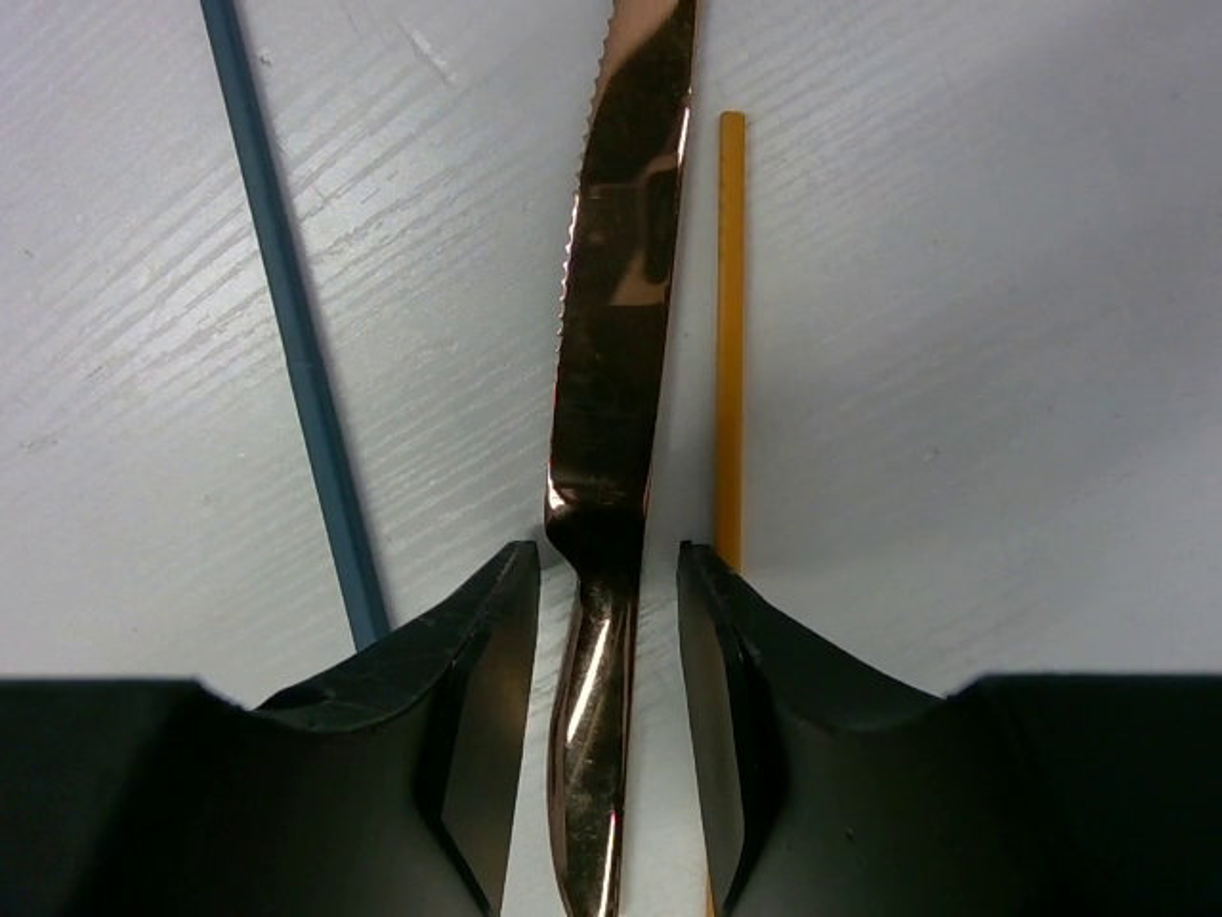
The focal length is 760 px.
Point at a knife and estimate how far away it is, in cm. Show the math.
Location: (625, 209)
Endpoints: (550, 450), (649, 459)
Size in pixels = √((649 − 550)² + (459 − 450)²) = 99 px
True size ≈ 1.8 cm
Distance from the camera = focal length × true size ÷ size in pixels = 760 × 1.8 ÷ 99 = 13.8 cm
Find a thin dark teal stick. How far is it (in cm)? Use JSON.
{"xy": [277, 247], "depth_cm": 13.5}
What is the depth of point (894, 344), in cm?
13.4
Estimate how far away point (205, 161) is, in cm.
13.2
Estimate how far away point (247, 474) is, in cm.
15.0
